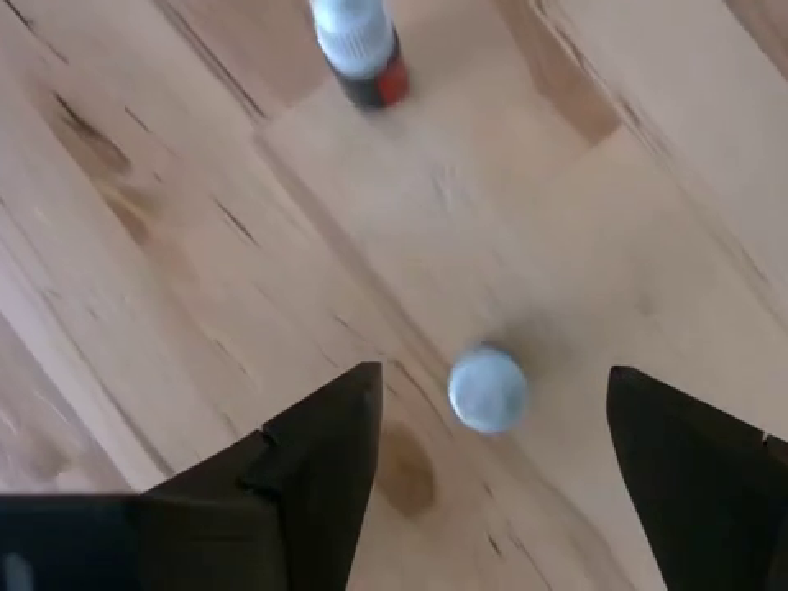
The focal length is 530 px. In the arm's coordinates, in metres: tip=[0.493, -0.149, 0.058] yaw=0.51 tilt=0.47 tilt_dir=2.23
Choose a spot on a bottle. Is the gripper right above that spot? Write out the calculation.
Bottle: pixel (357, 33)
Spot straight below the gripper: (506, 392)
Error right in the image ≈ -0.032 m
Error up in the image ≈ 0.078 m
Image right, in the arm's axes = (cos(yaw), sin(yaw)) = (cos(0.51), sin(0.51)) = (0.873, 0.488)
Image up, in the arm's axes = (-sin(yaw), cos(yaw)) = (-0.488, 0.873)
Move = error right × image right + error up × image up = -0.032 × (0.873, 0.488) + 0.078 × (-0.488, 0.873) = (-0.066, 0.052) m
New position = tip + move = (0.493, -0.149) + (-0.066, 0.052) = (0.427, -0.097) m
Distance to move = √((-0.066)² + 0.052²) = 0.084 m
Lined up (within 0.02 m)? 0.084 ≥ 0.02, so no
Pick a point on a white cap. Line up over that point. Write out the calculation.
White cap: pixel (488, 380)
Spot straight below the gripper: (506, 392)
Error right in the image ≈ -0.003 m
Error up in the image ≈ 0.002 m
Image right, in the arm's axes = (cos(yaw), sin(yaw)) = (cos(0.51), sin(0.51)) = (0.873, 0.488)
Image up, in the arm's axes = (-sin(yaw), cos(yaw)) = (-0.488, 0.873)
Move = error right × image right + error up × image up = -0.003 × (0.873, 0.488) + 0.002 × (-0.488, 0.873) = (-0.004, 0.000) m
New position = tip + move = (0.493, -0.149) + (-0.004, 0.000) = (0.489, -0.149) m
Distance to move = √((-0.004)² + 0.000²) = 0.004 m
Lined up before the move (within 0.02 m)? 0.004 < 0.02, so yes
